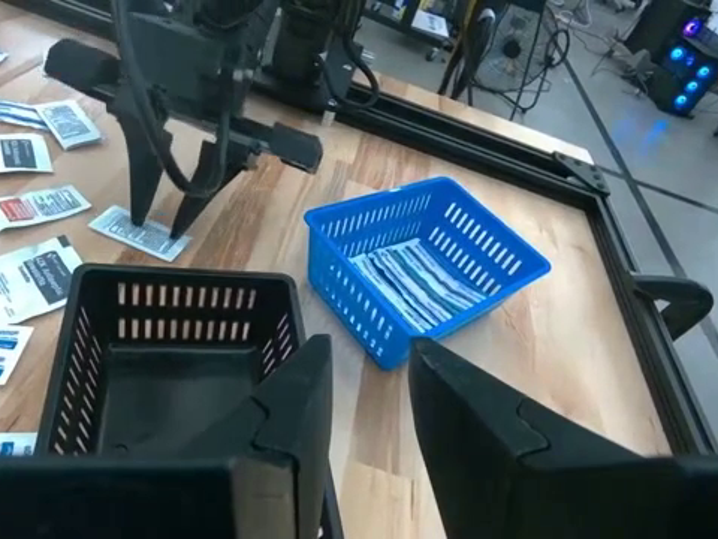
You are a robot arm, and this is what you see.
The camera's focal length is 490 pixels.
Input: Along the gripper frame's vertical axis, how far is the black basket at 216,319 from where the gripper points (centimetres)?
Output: down 6.9 centimetres
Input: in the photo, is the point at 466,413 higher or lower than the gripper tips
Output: lower
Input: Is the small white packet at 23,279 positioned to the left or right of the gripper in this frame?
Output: left
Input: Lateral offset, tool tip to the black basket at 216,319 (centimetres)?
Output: left 7.4 centimetres
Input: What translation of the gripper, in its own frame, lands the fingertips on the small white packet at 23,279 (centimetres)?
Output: left 19.2 centimetres, down 5.0 centimetres and forward 17.2 centimetres
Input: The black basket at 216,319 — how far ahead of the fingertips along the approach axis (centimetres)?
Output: approximately 15.6 centimetres
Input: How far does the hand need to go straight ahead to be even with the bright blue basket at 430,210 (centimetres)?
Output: approximately 30.8 centimetres
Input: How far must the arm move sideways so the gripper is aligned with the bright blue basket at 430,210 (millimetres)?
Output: right 77 millimetres
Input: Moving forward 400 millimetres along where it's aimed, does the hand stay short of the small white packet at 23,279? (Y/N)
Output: N
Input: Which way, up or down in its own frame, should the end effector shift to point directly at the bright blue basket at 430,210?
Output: down
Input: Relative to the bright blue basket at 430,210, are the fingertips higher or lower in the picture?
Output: lower
